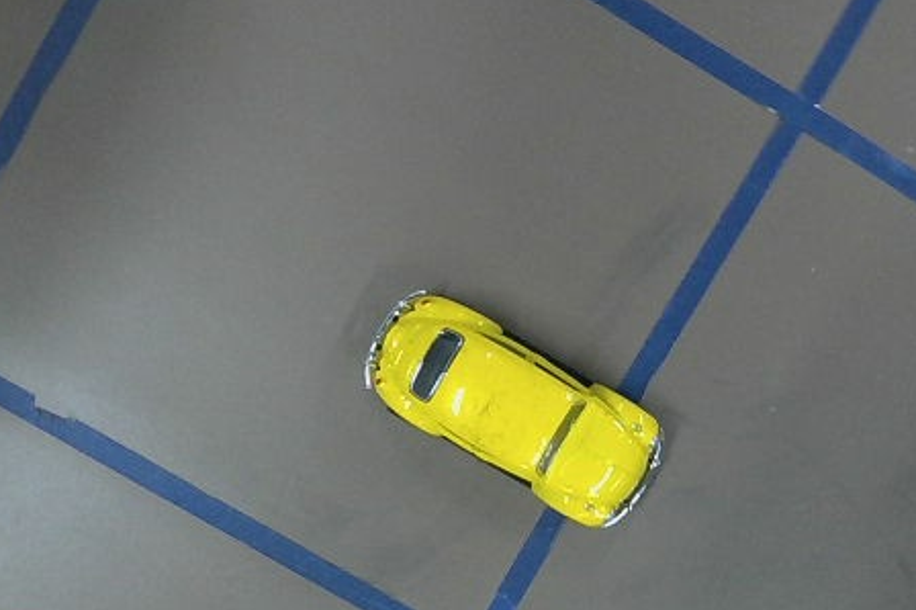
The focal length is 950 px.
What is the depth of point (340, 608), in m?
0.364
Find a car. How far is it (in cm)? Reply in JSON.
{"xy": [461, 379], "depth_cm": 32.4}
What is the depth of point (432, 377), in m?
0.326
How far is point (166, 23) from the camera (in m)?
0.342
